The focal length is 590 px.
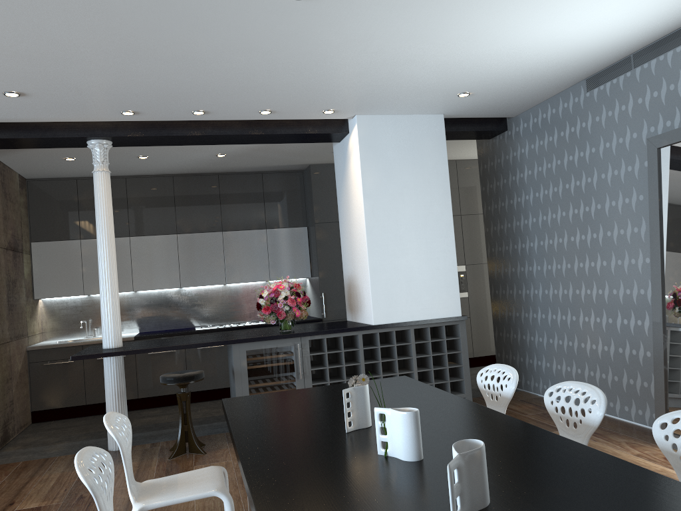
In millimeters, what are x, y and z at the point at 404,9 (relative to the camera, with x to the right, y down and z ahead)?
(389, -1490, 3576)

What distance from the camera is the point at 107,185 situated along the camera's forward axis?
5587 millimetres

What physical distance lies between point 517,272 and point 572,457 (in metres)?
4.70

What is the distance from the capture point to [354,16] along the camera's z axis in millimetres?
3609

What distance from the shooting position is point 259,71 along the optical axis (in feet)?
14.5

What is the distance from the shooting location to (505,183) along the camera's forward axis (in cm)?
664

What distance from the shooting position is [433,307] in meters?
5.87

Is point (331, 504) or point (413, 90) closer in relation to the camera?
point (331, 504)

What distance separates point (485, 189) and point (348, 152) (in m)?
1.93

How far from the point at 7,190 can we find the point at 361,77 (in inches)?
174

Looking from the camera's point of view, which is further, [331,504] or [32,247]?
[32,247]

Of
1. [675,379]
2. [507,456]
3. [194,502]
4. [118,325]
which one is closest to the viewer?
[507,456]

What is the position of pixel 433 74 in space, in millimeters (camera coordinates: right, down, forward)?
(759, -1467, 4793)

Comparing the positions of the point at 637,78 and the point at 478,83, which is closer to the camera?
the point at 637,78

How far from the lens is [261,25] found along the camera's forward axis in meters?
3.64

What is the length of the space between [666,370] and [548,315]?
5.64ft

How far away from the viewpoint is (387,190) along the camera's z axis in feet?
19.1

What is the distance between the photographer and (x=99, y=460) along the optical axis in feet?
7.35

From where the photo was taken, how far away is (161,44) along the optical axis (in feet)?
12.4

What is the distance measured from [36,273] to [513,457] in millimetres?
6986

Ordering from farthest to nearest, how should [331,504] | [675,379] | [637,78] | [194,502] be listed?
1. [637,78]
2. [675,379]
3. [194,502]
4. [331,504]

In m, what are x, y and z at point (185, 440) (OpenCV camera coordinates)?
(-1.35, 1.62, 5.17)

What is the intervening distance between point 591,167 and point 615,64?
0.87 metres
